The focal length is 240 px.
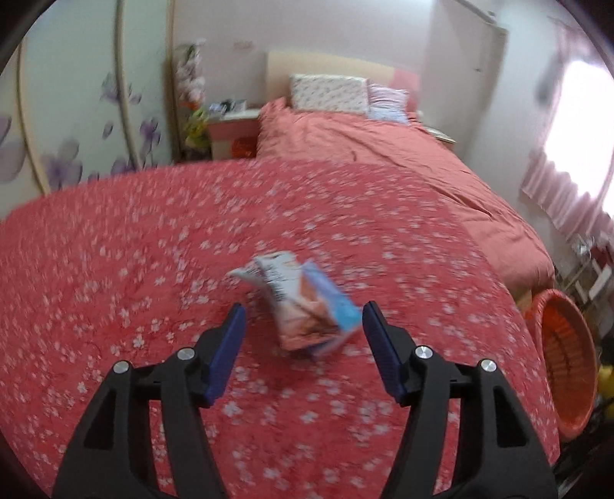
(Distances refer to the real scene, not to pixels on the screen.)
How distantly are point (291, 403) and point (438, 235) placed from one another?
272 mm

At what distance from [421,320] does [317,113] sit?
6.011 feet

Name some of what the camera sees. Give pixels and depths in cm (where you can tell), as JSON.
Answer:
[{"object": "orange slatted basket", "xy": [568, 353]}, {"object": "crumpled snack wrapper", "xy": [303, 303], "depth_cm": 15.4}, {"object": "red flowered tablecloth", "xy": [115, 269], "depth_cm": 19.8}]

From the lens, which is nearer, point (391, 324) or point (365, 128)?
point (391, 324)

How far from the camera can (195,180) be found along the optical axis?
1.079 ft

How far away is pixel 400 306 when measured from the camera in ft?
0.670

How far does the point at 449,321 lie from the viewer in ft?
0.636

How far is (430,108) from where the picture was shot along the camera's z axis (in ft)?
6.360

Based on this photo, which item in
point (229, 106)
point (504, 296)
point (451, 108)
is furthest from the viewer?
point (451, 108)

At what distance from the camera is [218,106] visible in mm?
1571

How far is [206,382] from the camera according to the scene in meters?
0.066

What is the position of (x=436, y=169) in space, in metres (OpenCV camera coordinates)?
(0.742, -0.471, 1.138)

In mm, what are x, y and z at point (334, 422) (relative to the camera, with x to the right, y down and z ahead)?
(20, 118, 131)

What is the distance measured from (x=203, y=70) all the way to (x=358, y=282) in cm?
218.2

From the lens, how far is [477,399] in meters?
0.049

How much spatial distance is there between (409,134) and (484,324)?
177.4cm

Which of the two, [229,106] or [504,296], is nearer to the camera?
[504,296]

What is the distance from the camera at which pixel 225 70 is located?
58.34 inches
